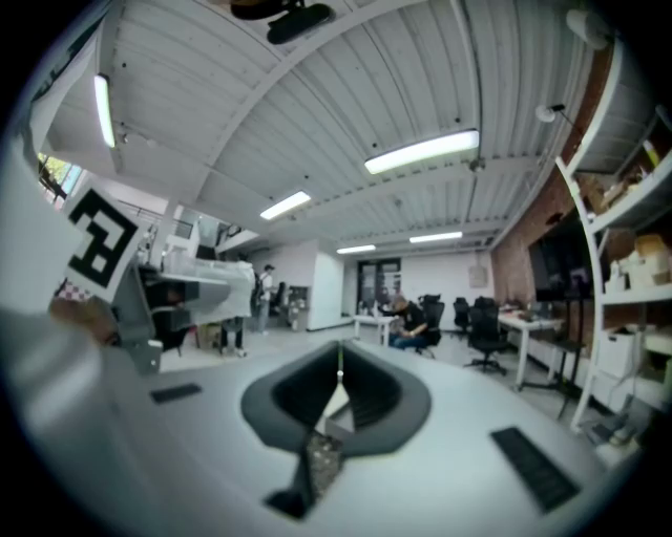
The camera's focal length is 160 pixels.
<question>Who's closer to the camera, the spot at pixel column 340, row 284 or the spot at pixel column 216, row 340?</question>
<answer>the spot at pixel column 216, row 340</answer>
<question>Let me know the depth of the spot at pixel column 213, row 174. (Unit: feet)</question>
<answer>6.8 ft</answer>
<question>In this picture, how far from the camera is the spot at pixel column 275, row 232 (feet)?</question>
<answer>15.0 ft</answer>
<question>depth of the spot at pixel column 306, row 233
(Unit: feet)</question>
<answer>15.1 ft</answer>
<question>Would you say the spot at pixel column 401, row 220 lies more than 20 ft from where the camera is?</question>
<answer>no</answer>
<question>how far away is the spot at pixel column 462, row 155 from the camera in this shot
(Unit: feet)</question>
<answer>5.0 ft</answer>
